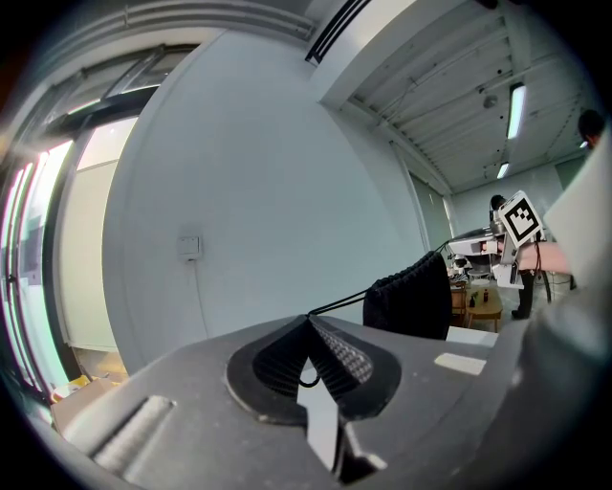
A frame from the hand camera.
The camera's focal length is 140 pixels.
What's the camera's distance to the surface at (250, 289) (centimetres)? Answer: I'd estimate 51.1 cm.
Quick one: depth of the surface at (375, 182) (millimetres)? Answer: The camera is 1040 mm from the surface at (375, 182).
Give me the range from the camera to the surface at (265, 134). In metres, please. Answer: Roughly 0.648 m from the viewpoint.
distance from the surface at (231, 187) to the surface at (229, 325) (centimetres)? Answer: It comes to 54.6 cm.
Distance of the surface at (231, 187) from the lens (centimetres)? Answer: That's 53.8 cm.
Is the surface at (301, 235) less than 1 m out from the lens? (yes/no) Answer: yes
